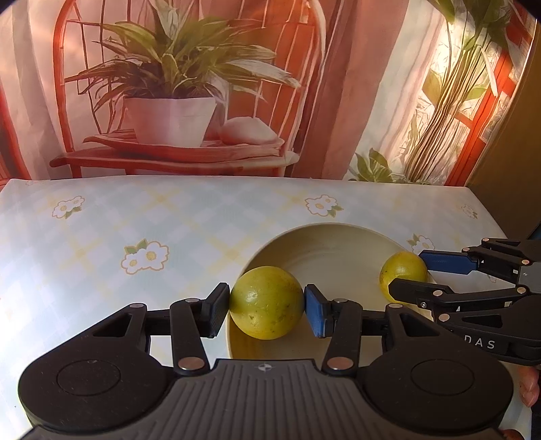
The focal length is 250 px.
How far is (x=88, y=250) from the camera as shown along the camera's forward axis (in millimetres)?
203

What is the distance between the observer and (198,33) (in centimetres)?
24.4

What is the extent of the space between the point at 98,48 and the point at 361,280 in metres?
0.435

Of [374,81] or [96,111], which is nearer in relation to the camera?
[96,111]

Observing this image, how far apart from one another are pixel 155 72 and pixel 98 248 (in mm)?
244

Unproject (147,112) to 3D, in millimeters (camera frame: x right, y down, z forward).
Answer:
(-177, -173, 320)

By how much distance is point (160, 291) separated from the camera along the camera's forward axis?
0.631ft

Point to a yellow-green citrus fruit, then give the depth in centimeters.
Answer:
[266,302], 13.3 centimeters

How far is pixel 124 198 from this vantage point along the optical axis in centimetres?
25.6

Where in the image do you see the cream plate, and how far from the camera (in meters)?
[335, 244], 0.233 meters

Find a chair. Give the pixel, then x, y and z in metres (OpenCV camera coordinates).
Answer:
(169,153), at (-0.156, -0.121, 0.377)

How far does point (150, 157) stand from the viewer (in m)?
0.378

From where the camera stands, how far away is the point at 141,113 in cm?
31.9

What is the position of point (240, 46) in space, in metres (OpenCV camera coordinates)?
(-0.034, -0.238, 0.267)

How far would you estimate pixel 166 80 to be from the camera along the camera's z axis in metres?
0.287

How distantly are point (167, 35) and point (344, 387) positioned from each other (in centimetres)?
37.4

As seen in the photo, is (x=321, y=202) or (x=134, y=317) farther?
(x=321, y=202)

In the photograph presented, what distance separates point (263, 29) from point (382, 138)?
0.296m

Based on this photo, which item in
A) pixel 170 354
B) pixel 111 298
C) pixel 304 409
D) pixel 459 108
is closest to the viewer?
pixel 304 409

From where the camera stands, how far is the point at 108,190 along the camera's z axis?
0.263 m
